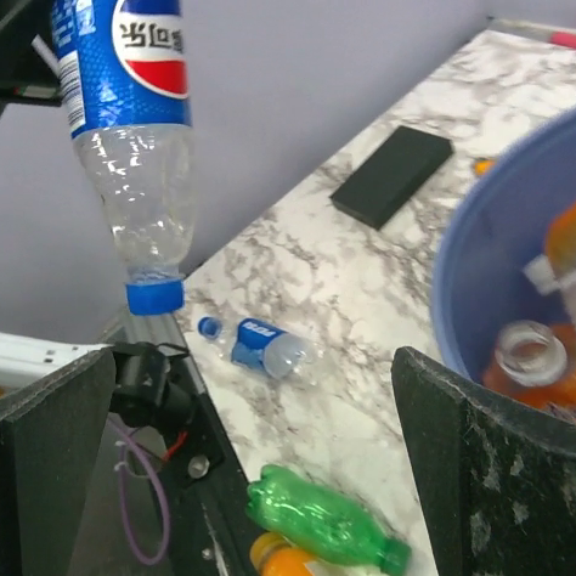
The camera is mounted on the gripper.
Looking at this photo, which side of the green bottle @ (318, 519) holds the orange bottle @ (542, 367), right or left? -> right
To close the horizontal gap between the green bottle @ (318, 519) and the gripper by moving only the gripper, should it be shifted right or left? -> right
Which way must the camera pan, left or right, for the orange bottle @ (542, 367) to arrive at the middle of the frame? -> right
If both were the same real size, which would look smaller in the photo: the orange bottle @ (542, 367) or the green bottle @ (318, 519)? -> the green bottle
